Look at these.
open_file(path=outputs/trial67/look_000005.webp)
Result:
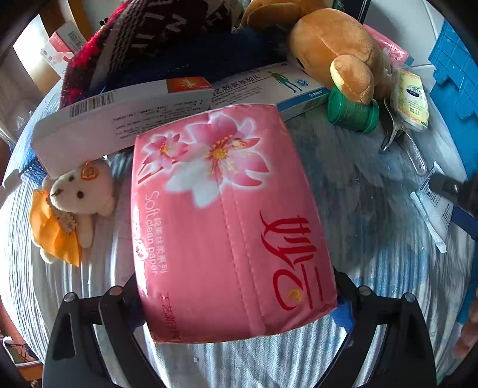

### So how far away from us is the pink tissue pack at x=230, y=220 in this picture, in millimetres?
76 mm.

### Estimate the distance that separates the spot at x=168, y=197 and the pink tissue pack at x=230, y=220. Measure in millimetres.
30 mm.

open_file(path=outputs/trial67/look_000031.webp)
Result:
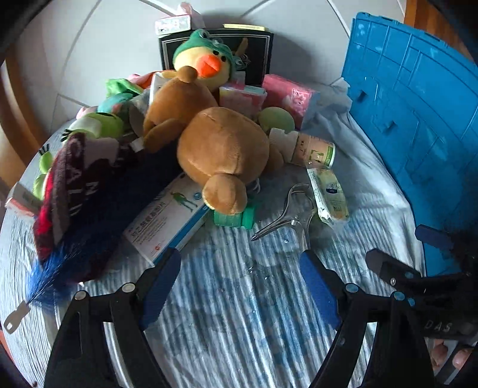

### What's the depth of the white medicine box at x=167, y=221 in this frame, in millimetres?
197 mm.

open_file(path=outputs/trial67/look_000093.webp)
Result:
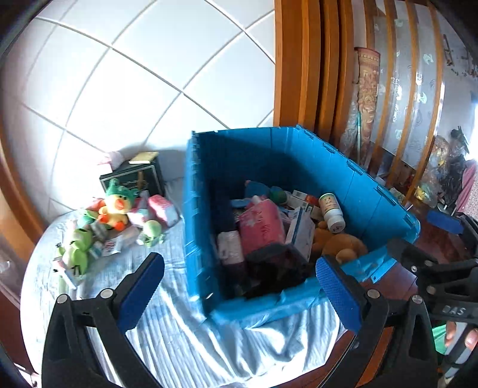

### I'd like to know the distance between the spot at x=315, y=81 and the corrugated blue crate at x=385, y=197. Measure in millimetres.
671 mm.

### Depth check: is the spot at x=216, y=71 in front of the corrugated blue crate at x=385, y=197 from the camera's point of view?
Nope.

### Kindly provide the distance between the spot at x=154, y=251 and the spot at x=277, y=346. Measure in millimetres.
464 mm.

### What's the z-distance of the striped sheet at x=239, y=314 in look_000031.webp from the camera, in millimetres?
158 mm.

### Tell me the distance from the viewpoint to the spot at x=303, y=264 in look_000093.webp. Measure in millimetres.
351 mm.

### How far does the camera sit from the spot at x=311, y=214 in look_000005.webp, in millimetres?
76 mm.

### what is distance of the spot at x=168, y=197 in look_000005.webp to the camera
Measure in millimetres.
80 mm.

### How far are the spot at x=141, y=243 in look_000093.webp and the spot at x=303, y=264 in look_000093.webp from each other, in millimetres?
506 mm.

